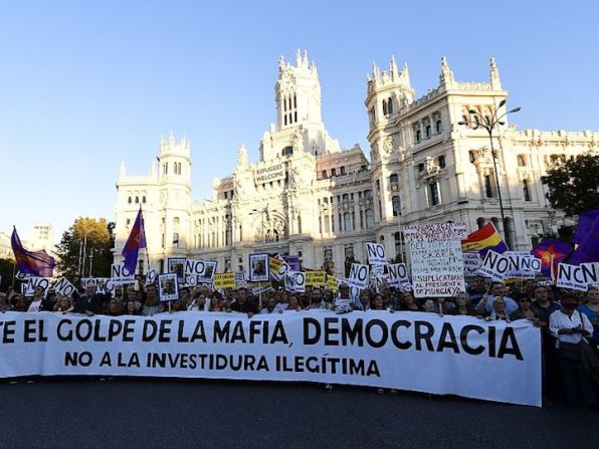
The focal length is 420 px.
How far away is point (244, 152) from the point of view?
7017cm

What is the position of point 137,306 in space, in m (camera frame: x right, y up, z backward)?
(-4.10, -2.08, -10.31)

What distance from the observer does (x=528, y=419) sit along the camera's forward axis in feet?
21.4

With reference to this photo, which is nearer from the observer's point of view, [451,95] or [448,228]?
[448,228]

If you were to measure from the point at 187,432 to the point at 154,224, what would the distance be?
225 feet

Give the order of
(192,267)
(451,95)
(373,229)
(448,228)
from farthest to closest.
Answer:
(373,229) → (451,95) → (192,267) → (448,228)

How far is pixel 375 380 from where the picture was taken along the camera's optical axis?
808 cm

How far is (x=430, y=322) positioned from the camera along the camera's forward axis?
7997 millimetres

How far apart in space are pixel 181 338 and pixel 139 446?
150 inches

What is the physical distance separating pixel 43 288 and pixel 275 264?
9.00m

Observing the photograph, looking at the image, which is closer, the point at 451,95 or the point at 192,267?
the point at 192,267

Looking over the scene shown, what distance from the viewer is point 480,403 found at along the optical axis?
7399mm

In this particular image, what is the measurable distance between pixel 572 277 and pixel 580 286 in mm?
290

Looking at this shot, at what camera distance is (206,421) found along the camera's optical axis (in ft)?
20.6

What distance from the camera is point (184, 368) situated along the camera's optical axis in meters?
8.87

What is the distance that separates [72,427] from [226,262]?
60823mm

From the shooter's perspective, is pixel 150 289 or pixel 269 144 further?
pixel 269 144

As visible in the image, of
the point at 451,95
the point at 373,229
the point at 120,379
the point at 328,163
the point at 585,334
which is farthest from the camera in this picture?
the point at 328,163

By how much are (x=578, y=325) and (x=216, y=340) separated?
22.2ft

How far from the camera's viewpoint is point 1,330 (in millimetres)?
9145

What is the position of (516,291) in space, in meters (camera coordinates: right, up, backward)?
(7.04, -2.20, -13.98)

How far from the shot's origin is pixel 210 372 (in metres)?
8.77

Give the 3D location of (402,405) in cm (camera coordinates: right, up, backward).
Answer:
(174, -307, -717)
